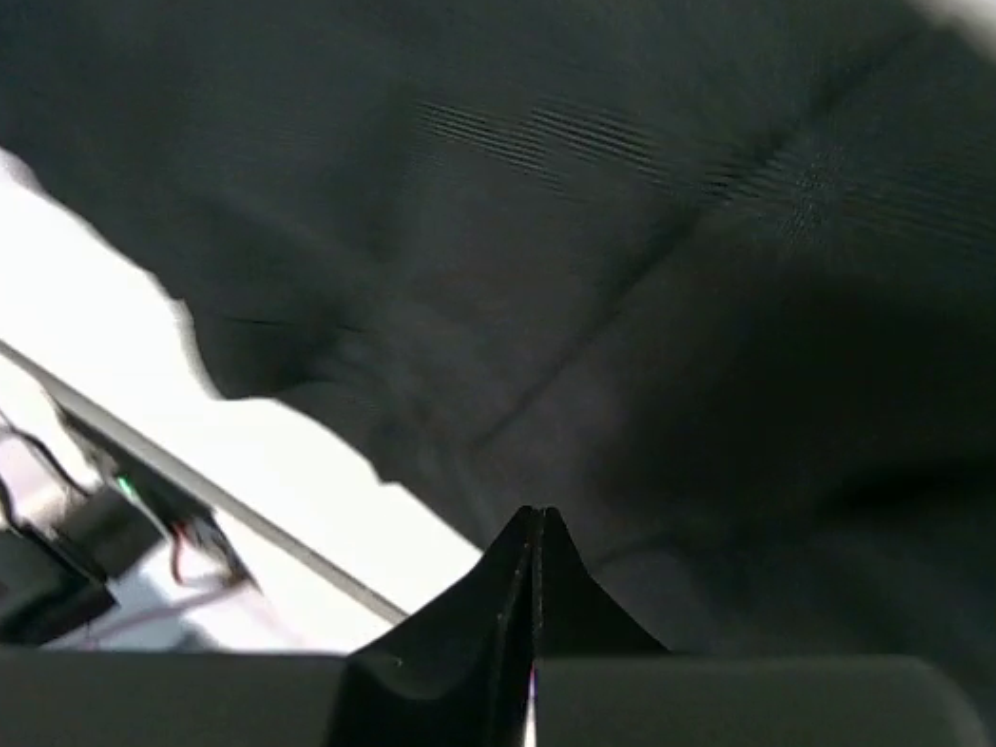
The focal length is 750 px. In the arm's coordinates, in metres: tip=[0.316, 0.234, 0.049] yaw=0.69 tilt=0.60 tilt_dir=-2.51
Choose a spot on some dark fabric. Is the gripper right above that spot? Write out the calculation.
Dark fabric: pixel (713, 265)
Where the gripper would land: (630, 413)
Offset right in the picture ≈ 0.013 m
Offset up in the picture ≈ 0.047 m
Picture right, in the arm's axes = (cos(yaw), sin(yaw)) = (cos(0.69), sin(0.69)) = (0.771, 0.637)
Picture up, in the arm's axes = (-sin(yaw), cos(yaw)) = (-0.637, 0.771)
Move = offset right × picture right + offset up × picture up = 0.013 × (0.771, 0.637) + 0.047 × (-0.637, 0.771) = (-0.020, 0.045) m
New position = tip + move = (0.316, 0.234) + (-0.020, 0.045) = (0.296, 0.279) m
Distance to move = √((-0.020)² + 0.045²) = 0.049 m
Lined up (within 0.02 m)? 0.049 ≥ 0.02, so no
